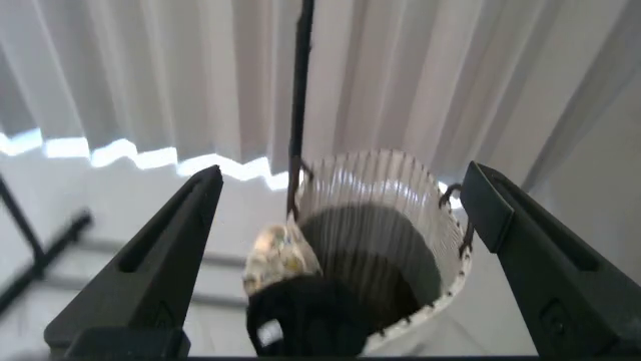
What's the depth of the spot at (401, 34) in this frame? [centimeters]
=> Roughly 102.2 cm.
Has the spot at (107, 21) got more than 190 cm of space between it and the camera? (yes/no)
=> No
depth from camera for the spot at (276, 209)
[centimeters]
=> Its depth is about 124.8 cm.
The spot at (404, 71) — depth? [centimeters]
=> Depth: 108.7 cm.
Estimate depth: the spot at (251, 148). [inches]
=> About 52.1 in from the camera.
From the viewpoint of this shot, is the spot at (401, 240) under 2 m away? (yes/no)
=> Yes
